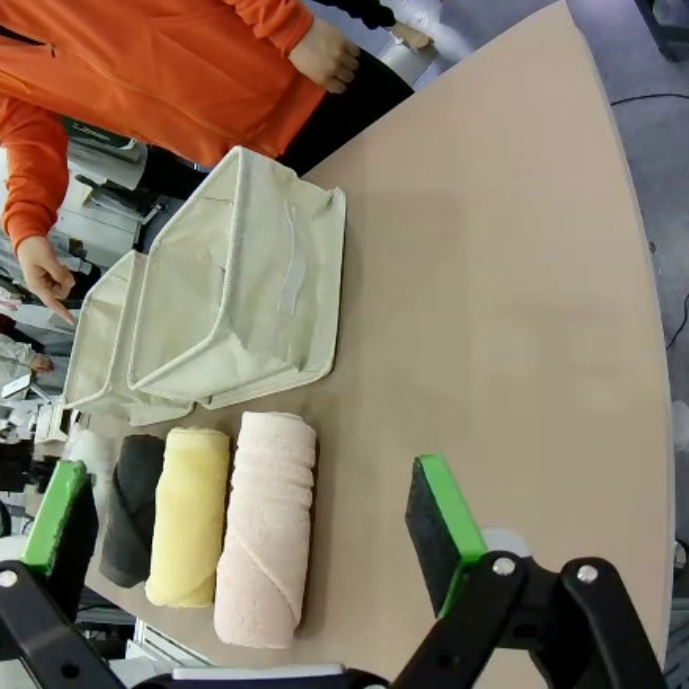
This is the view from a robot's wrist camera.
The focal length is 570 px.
If a spotlight crossed the photo starting at the left edge, would it light the yellow towel at (196, 454) after or before lighting the centre?
[A] after
[B] before
[B]
Suppose the picture is rotated 270 degrees counterclockwise. Is the yellow towel at (196, 454) then in the bottom or top half?
[A] bottom
[B] top
[B]
